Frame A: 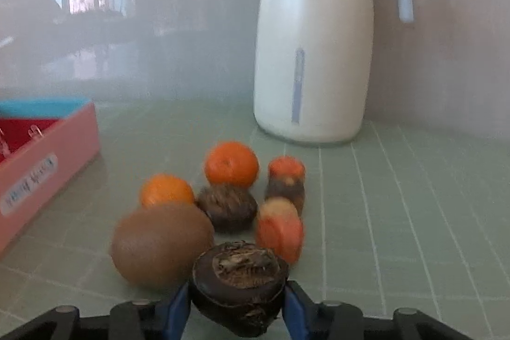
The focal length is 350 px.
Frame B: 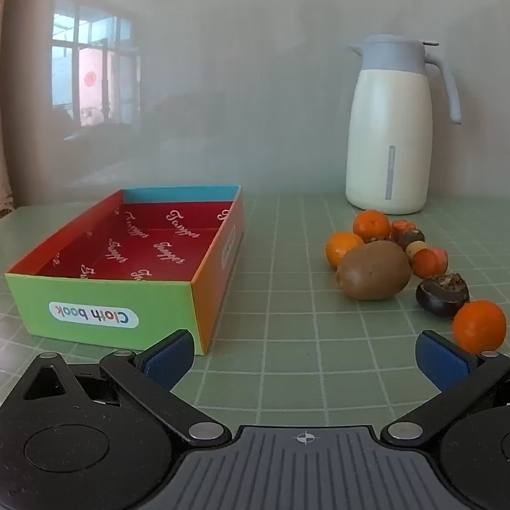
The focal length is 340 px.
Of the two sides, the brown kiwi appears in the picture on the right.
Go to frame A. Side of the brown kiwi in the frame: left.
